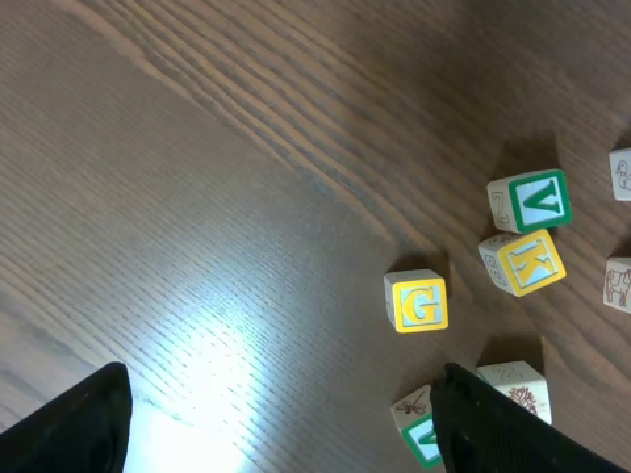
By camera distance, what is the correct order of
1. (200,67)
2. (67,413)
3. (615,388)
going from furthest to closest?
1. (615,388)
2. (200,67)
3. (67,413)

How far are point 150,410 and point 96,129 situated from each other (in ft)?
0.644

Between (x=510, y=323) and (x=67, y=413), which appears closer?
(x=67, y=413)

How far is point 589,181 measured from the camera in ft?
0.905

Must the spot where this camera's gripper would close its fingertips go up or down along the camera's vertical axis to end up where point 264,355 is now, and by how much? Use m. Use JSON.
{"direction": "down", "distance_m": 0.046}

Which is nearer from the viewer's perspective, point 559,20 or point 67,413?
point 67,413

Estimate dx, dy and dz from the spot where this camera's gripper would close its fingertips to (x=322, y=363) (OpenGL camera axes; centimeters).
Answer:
(1.4, -5.1, -19.1)

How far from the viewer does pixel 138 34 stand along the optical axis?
0.264 m

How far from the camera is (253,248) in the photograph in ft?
0.913

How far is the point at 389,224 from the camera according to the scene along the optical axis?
0.277 meters

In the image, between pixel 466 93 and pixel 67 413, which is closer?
pixel 67 413

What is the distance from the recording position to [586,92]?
0.888 feet

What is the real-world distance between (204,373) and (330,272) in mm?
111

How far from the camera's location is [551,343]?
11.24 inches

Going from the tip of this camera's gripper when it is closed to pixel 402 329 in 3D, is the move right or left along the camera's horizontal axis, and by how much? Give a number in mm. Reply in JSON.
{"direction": "right", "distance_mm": 60}

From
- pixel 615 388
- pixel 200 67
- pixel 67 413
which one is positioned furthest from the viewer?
pixel 615 388

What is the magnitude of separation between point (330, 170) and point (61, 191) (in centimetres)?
18.1

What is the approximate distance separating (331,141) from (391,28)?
77 mm

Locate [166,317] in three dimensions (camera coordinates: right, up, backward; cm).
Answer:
(-10.2, -5.5, -28.2)

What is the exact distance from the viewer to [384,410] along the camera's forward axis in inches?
11.39

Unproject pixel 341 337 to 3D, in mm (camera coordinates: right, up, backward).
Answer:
(16, -66, -284)

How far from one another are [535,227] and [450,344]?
0.091 meters

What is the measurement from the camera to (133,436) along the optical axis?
29.1 centimetres

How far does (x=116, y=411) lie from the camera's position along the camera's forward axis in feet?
0.279

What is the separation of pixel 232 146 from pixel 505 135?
0.558 ft

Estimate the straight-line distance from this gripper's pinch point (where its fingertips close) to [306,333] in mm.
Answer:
192

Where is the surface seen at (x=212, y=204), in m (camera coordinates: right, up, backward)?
(-0.068, 0.021, -0.275)
